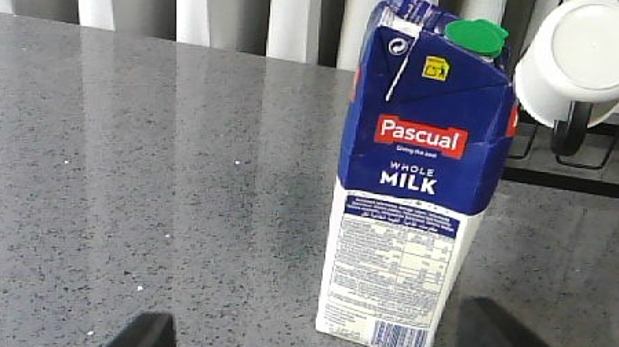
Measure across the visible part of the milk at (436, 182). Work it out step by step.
Real size ≈ 8.1 cm
Opposite edges: (340, 159), (490, 195)
Apparent size = √((490 - 340)² + (195 - 159)²) = 154 px
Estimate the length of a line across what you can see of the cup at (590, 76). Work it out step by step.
Real size ≈ 8.6 cm
Opposite edges: (539, 28), (618, 103)
Apparent size = √((618 - 539)² + (103 - 28)²) = 109 px
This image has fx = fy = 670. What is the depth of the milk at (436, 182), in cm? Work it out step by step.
Depth = focal length × real size / apparent size = 670 × 8.1 / 154 = 35.2 cm
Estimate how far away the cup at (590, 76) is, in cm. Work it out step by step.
Depth = focal length × real size / apparent size = 670 × 8.6 / 109 = 52.9 cm
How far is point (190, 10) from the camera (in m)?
0.788
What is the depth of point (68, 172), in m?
0.539
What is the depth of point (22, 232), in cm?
47.2
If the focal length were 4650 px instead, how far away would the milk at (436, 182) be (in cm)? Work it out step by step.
Depth = focal length × real size / apparent size = 4650 × 8.1 / 154 = 244.6 cm
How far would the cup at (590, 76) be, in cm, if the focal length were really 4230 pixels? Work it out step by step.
Depth = focal length × real size / apparent size = 4230 × 8.6 / 109 = 333.7 cm
